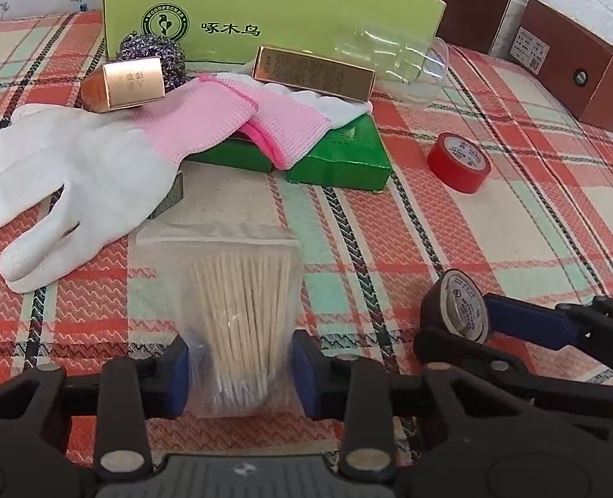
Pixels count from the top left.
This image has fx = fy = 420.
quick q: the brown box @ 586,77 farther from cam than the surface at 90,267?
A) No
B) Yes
B

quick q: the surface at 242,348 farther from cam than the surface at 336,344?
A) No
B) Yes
A

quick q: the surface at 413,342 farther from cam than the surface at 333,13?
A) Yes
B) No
B

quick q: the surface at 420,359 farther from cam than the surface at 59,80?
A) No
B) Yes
A

